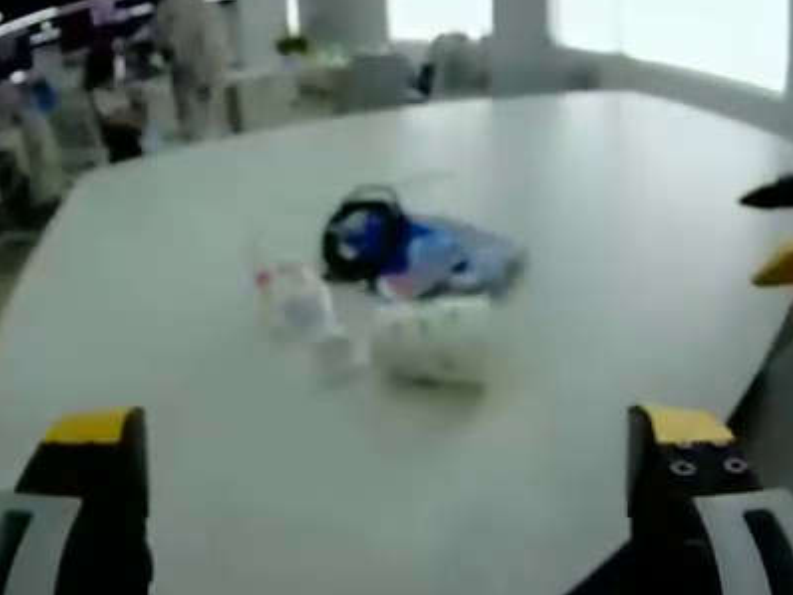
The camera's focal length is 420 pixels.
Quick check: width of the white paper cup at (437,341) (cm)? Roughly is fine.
6 centimeters.
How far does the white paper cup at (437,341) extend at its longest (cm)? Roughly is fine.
8 centimeters.
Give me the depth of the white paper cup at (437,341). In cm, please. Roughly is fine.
28 centimeters.
